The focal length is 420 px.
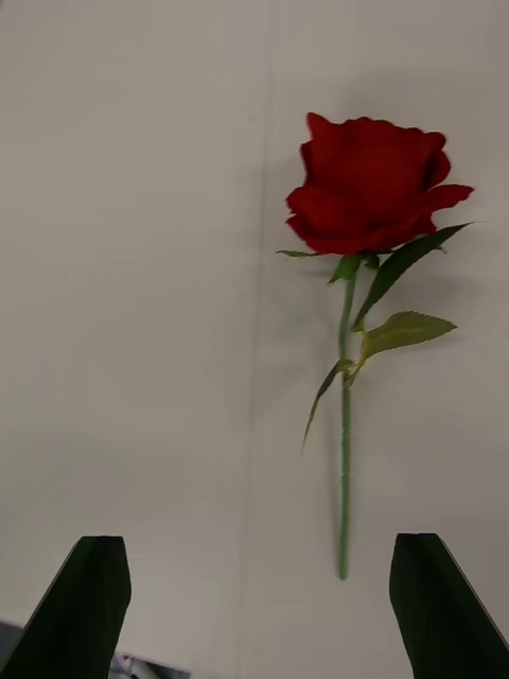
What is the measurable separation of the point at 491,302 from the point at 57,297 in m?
0.300

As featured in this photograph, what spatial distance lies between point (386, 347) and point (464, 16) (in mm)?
180

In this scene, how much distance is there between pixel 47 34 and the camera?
0.894ft

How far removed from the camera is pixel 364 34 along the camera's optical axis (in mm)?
231

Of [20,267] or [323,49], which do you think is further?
[20,267]

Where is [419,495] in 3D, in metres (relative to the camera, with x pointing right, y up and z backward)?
(0.118, -0.107, -0.286)

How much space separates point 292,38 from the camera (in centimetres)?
24.0

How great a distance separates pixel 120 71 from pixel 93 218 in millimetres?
95

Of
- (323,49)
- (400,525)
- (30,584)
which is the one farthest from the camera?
(30,584)

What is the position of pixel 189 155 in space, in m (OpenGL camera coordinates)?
(-0.039, 0.120, -0.269)

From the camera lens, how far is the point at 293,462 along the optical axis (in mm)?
303

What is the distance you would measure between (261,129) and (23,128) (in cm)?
17.2

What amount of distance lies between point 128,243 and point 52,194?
0.068 m

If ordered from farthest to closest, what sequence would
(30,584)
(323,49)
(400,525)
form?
(30,584) → (400,525) → (323,49)

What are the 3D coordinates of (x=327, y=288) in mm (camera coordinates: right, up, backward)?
(50, 34, -268)

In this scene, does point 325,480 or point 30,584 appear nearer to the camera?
point 325,480

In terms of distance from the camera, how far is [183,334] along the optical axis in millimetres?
299

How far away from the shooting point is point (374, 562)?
30.6cm

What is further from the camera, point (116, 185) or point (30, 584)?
point (30, 584)

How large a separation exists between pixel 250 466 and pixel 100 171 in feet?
0.776

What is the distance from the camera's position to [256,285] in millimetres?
279

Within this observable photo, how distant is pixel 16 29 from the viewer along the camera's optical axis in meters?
0.277

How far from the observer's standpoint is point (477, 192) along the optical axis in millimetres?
236
